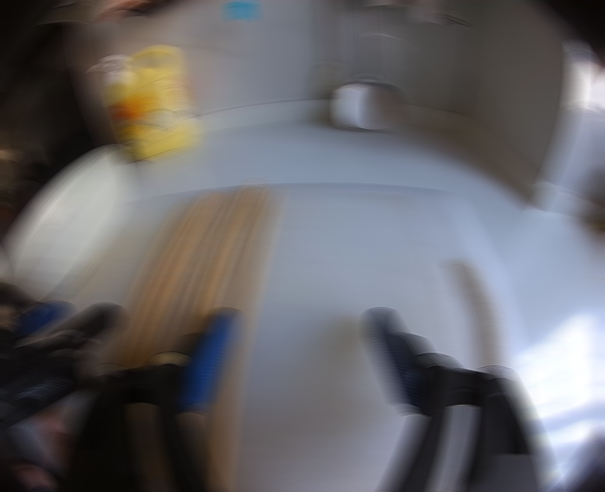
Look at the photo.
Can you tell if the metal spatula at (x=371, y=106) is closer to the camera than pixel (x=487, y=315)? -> No
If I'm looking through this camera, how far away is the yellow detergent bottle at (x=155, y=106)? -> 11.0 in
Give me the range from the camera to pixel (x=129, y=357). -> 4.4 in
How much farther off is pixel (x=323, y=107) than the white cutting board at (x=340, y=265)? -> 8.4 in
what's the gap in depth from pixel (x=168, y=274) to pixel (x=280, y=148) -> 5.6 in
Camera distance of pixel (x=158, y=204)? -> 8.9 in
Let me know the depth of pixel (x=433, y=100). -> 13.2 in
